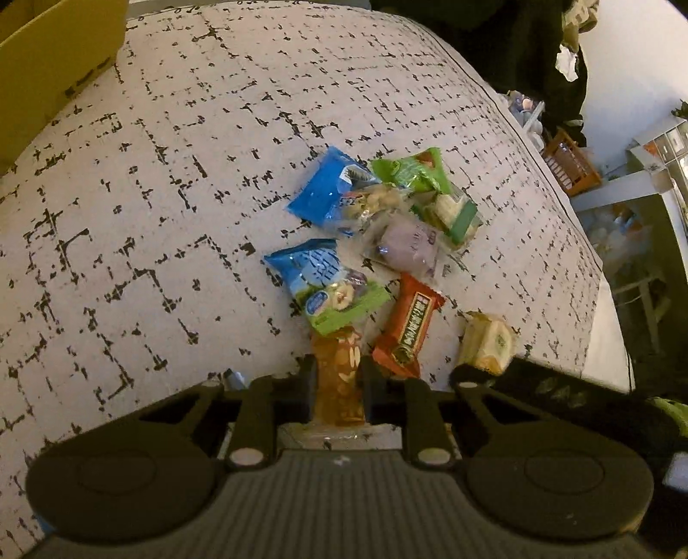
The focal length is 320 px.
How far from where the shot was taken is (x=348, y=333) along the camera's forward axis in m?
0.149

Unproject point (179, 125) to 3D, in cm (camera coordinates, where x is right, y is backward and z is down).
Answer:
(-10.6, -17.2, -10.6)

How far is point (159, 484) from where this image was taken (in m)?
0.045

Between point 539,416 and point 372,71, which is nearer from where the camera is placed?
point 539,416

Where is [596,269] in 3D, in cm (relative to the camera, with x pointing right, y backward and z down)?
(42.9, -41.3, -2.9)

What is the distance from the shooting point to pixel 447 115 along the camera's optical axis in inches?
12.56

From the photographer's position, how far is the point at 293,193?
0.195 meters

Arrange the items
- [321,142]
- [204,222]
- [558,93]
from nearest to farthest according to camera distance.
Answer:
[204,222] < [321,142] < [558,93]

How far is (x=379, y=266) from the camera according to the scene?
20.4 cm

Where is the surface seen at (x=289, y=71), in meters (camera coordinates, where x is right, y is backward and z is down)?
(-0.045, -0.232, -0.188)

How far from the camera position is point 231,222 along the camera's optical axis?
0.556 ft

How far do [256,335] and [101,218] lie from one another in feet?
0.353

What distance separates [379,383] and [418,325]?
0.083 metres

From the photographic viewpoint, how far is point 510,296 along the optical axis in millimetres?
256

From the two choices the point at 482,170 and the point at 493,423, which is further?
the point at 482,170

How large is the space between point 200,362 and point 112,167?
126 mm

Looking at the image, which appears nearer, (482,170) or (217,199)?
(217,199)

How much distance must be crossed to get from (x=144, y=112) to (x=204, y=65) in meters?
0.072

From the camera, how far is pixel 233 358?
0.480 ft

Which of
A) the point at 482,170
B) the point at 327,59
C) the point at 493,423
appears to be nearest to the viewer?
the point at 493,423

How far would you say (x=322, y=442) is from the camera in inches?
5.77

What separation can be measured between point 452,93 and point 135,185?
38.2 cm

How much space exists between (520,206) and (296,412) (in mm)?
366
